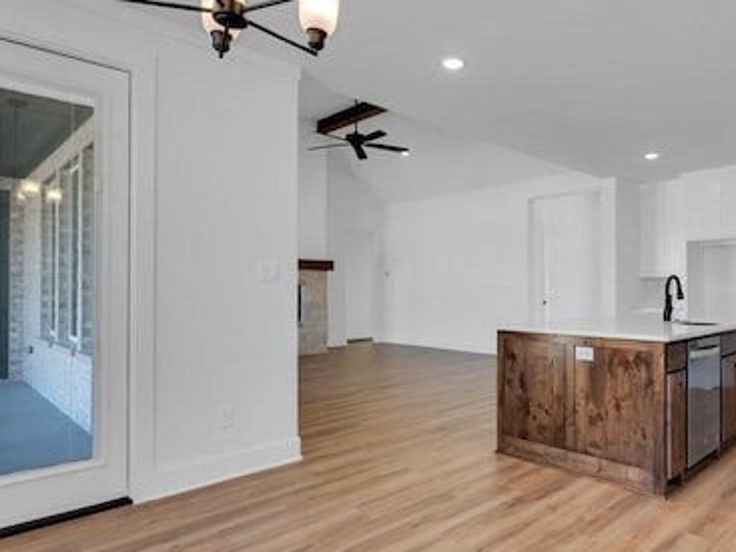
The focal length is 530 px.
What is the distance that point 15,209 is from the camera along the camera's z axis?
9.68 feet

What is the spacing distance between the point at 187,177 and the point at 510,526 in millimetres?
2612

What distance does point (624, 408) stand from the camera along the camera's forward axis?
2.91 meters

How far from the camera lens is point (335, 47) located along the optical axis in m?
3.38

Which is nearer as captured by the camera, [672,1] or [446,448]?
[672,1]

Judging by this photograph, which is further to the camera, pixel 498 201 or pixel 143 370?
pixel 498 201

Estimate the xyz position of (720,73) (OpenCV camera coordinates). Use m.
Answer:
(2.39, -1.37, 3.24)

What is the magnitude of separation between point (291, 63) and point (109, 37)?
3.39ft

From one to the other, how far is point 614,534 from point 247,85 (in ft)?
10.8

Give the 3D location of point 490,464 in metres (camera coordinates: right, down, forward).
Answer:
(0.82, 1.24, 3.39)

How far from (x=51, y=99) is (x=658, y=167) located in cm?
583

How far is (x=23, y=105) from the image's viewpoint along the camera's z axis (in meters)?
3.00

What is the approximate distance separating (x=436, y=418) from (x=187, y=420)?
2.15 m

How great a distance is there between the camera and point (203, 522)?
9.27 ft

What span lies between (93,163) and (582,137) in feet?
13.1

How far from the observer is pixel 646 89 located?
363 cm

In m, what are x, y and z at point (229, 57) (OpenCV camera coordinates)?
(-0.80, -1.34, 3.49)

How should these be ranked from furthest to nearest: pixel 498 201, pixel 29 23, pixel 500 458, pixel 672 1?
pixel 498 201 → pixel 500 458 → pixel 29 23 → pixel 672 1

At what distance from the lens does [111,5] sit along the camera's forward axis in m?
3.09

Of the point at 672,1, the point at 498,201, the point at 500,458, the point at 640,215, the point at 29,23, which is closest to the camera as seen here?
the point at 672,1

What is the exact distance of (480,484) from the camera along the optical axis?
3.07 m

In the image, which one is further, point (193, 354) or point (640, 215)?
point (640, 215)

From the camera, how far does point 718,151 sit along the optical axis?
5.06 metres
